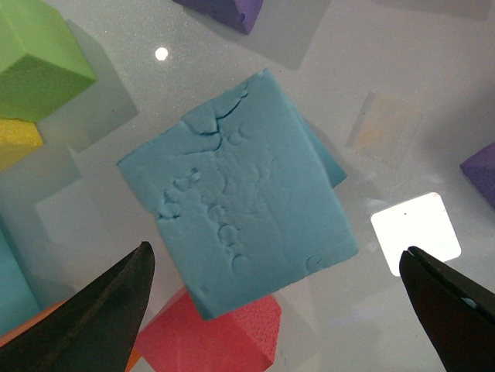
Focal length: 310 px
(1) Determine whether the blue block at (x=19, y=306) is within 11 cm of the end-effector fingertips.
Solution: no
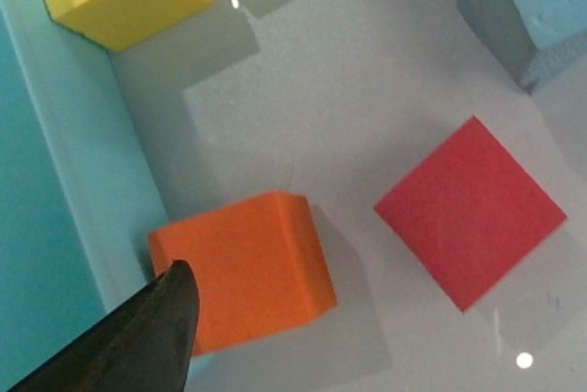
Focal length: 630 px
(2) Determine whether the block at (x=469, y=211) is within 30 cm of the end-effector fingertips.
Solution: yes
